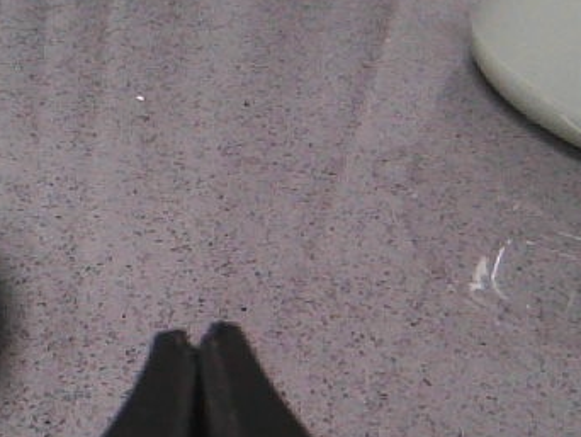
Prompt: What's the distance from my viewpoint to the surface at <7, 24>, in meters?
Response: 0.546 m

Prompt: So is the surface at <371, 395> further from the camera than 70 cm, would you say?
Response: no

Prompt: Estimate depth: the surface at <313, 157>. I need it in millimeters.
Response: 505 mm

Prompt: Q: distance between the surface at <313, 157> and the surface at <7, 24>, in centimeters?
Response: 23.0 cm

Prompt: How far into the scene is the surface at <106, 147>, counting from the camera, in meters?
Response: 0.467 m

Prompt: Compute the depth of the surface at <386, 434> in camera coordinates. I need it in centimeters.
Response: 36.1 cm

